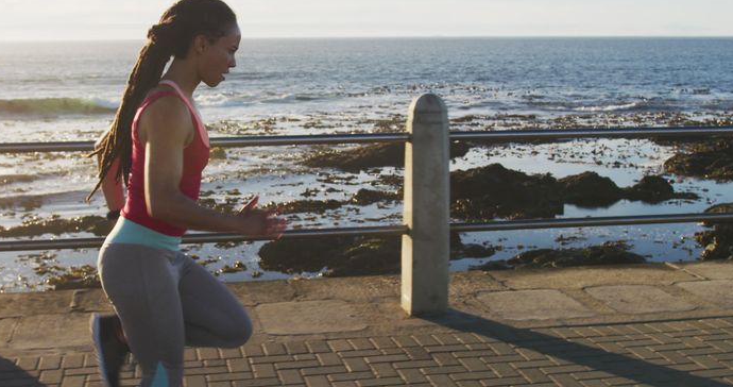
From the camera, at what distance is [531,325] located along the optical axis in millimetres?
6252

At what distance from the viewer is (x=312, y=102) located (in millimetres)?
53355

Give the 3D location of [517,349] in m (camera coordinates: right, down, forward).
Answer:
(0.82, 0.84, 5.78)

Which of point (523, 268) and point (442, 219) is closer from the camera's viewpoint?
point (442, 219)

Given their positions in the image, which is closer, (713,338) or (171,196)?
(171,196)

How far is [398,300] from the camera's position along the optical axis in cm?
686

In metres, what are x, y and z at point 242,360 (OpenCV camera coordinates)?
(-0.64, 0.87, 5.51)

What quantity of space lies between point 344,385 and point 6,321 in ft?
7.61

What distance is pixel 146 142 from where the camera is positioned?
3470 millimetres

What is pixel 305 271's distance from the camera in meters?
11.8

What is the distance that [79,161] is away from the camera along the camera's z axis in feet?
79.5

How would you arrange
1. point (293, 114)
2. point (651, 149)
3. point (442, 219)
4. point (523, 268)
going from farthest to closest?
point (293, 114)
point (651, 149)
point (523, 268)
point (442, 219)

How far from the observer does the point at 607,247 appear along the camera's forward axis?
1321cm

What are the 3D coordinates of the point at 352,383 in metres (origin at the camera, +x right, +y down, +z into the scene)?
(-0.07, 0.92, 5.18)

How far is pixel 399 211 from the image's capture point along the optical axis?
1713 cm

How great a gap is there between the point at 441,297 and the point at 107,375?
298 cm

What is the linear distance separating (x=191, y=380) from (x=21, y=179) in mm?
16941

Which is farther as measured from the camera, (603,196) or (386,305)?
(603,196)

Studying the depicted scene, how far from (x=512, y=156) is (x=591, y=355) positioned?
65.1 feet

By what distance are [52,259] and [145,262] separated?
977cm

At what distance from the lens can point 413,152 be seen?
6286 mm

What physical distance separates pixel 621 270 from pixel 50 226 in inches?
392

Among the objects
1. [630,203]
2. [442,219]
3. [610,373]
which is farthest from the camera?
[630,203]
